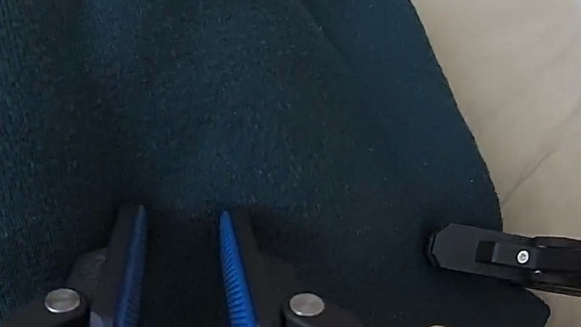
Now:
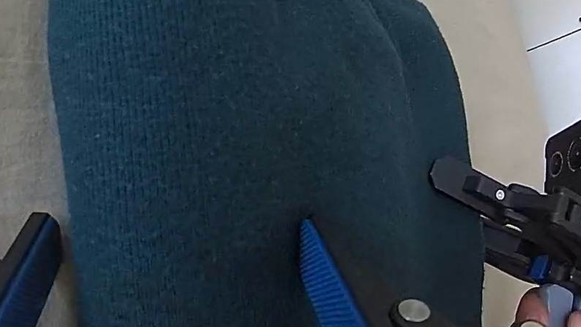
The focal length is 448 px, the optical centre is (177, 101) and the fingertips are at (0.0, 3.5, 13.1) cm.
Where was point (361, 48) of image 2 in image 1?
out of view
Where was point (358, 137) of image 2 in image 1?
[198, 90]
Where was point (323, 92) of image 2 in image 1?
[130, 61]
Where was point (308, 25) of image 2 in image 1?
out of view
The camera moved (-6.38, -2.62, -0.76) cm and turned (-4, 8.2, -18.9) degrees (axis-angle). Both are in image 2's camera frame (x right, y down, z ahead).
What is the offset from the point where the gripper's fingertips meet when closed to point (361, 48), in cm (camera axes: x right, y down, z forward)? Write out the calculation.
In image 1: out of view, so can't triangulate
Depth: about 15.1 cm
Right of the camera: about 6.6 cm
Down from the camera: about -1.9 cm
From the fingertips = (right, down, depth) - fingertips = (6.6, -1.9, 15.1) - (0.0, 3.5, 13.1) = (6.6, -5.4, 2.0) cm
Is that point where the fingertips would close? no
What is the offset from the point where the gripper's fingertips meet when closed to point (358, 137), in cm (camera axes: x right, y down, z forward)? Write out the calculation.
In image 1: (198, 90)
Lens distortion: small
With the camera's turn undone = (198, 90) rotated by (4, -8.2, 18.9) degrees = (142, 56)
Shift in x = 142 - 358 = -216 px
Pixels from centre = 142 - 177 = -35 px
Depth = (focal length * move right - pixels from centre * move ahead) / shift = (448 * (-6.38) - (-35) * (-0.76)) / (-216) = (-2858.24 - 26.6) / (-216) = -2884.84 / (-216) = 13.4 cm
Right of the camera: about 5.8 cm
Down from the camera: about 1.2 cm
From the fingertips = (right, down, depth) - fingertips = (5.8, 1.2, 13.4) - (0.0, 3.5, 13.1) = (5.8, -2.3, 0.3) cm
Is that point where the fingertips would close? no
